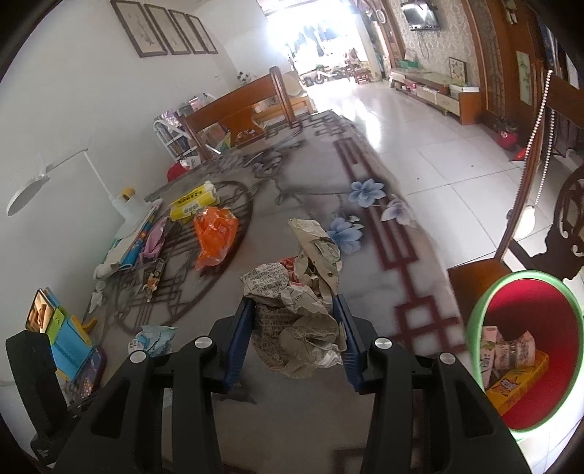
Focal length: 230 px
**What's the camera depth reading for pixel (468, 204), in cm? No need to be exact. Answer in a sentence.**
In this image, the depth of pixel (468, 204) is roughly 105 centimeters.

**Depth of pixel (131, 227) from the viewer, in cm? No need to be exact. Answer in a sentence.**
Seen from the camera, pixel (131, 227) lies at a depth of 58 centimeters.

**Which has the larger distance to the camera, pixel (403, 95) or pixel (460, 339)? Answer in a sentence.**
Between pixel (403, 95) and pixel (460, 339), the greater distance from the camera belongs to pixel (403, 95).

